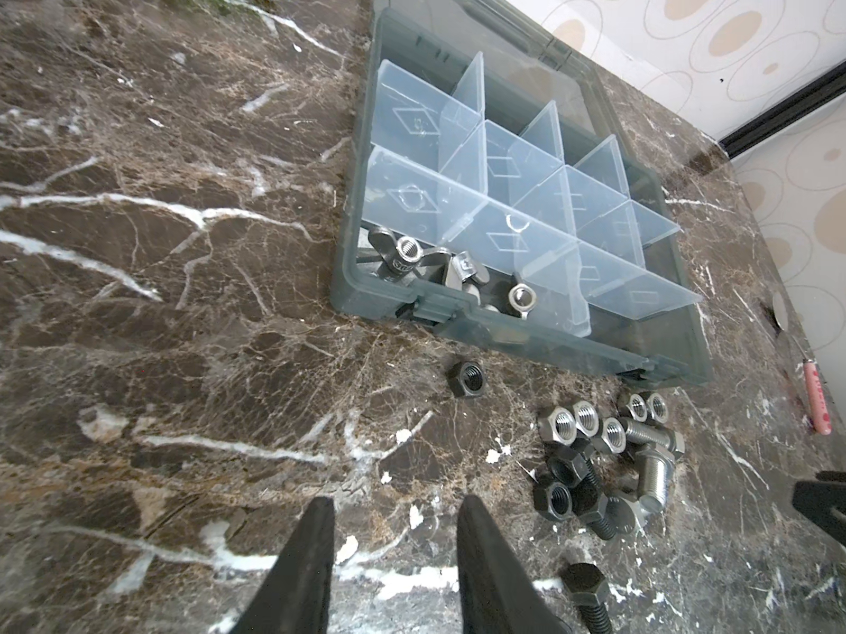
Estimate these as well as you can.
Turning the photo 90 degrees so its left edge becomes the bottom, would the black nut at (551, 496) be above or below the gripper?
above
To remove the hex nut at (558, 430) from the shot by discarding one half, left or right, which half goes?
right
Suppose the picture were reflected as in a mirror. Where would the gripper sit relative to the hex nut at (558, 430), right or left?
right
